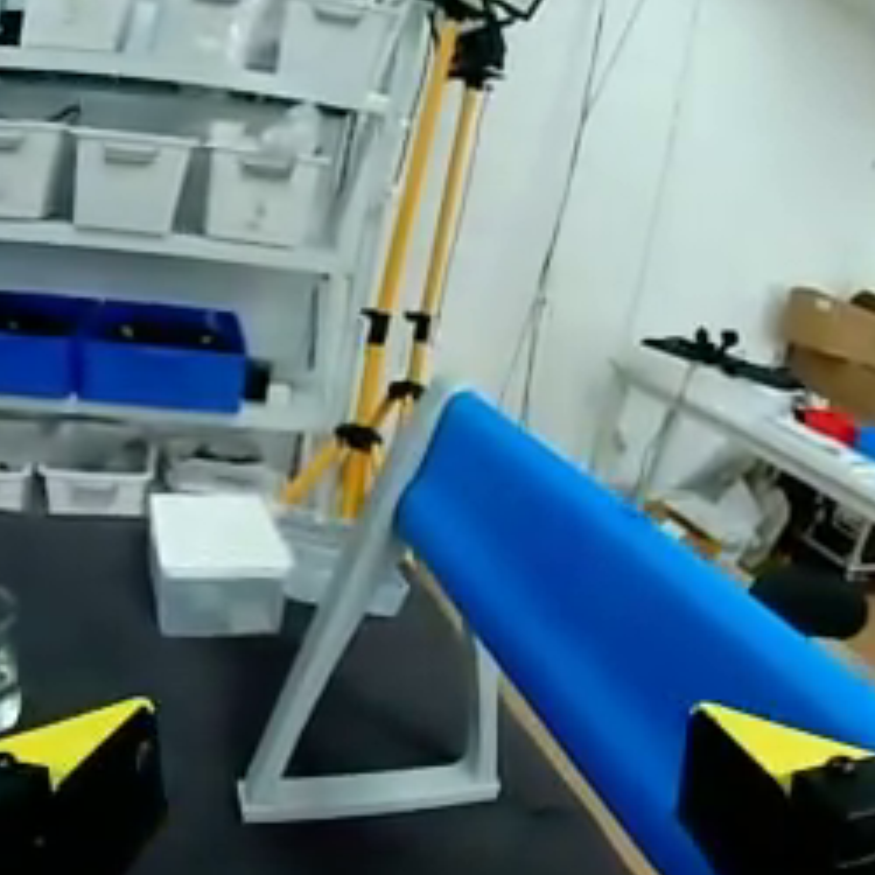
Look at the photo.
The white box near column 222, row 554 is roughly 11 centimetres across.
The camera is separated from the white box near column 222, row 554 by 56 centimetres.
